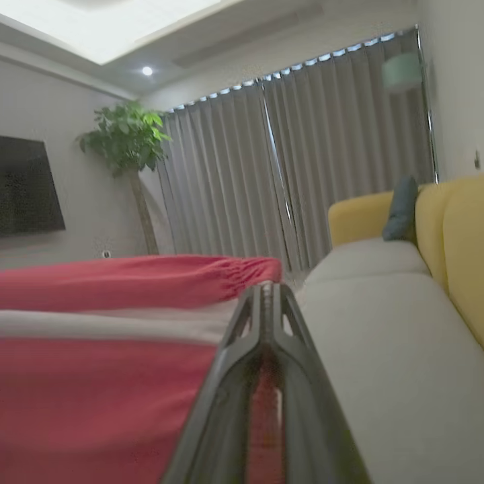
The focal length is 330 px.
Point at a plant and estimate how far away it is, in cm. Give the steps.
Location: (127, 138)
Edges: (95, 113), (158, 161)
Span in the image = √((158 − 95)² + (161 − 113)²) = 79 px
Real span ≈ 76.1 cm
Depth = focal length × real span / span in the image = 330 × 76.1 / 79 = 317.9 cm
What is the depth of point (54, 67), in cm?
275.8
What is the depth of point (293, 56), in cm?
330.7
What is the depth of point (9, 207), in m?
2.290
